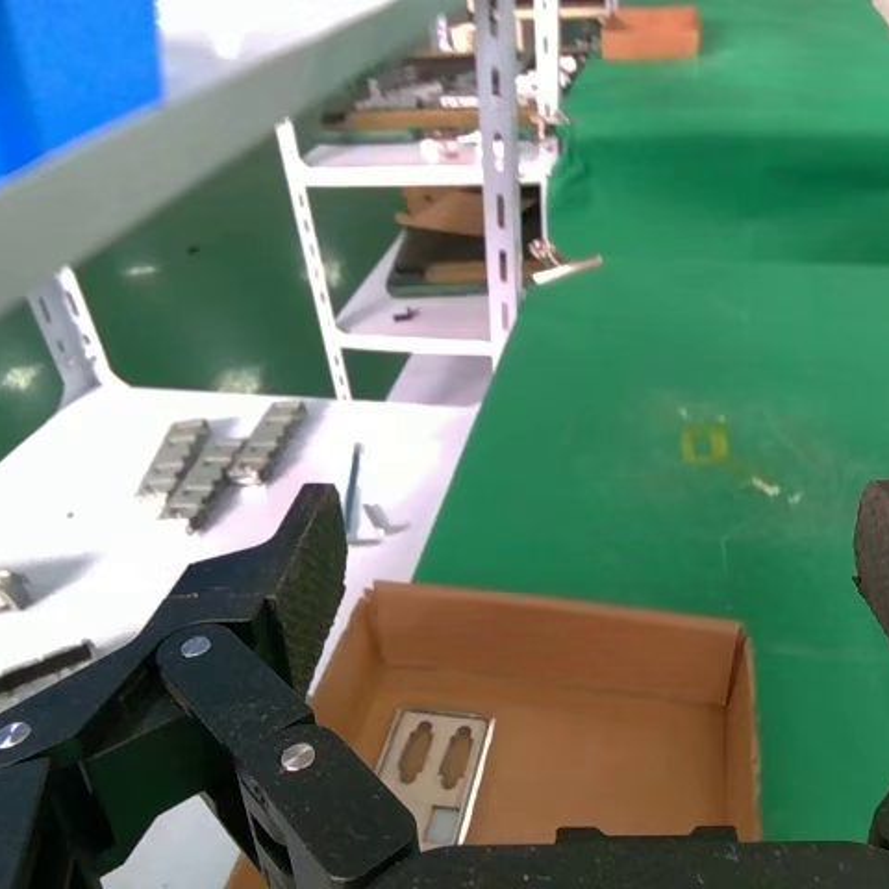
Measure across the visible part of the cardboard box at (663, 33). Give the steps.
Physical span ~ 17.8 cm
Endpoints: (602, 33), (699, 33)
Apparent span = 699 - 602 = 97 px
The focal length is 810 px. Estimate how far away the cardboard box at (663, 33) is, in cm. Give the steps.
Distance = focal length * physical span / apparent span = 810 * 17.8 / 97 = 148.6 cm
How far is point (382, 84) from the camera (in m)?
1.59
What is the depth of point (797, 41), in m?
1.54
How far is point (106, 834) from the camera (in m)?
0.10
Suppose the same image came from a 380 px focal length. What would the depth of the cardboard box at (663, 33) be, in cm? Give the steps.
Distance = focal length * physical span / apparent span = 380 * 17.8 / 97 = 69.7 cm
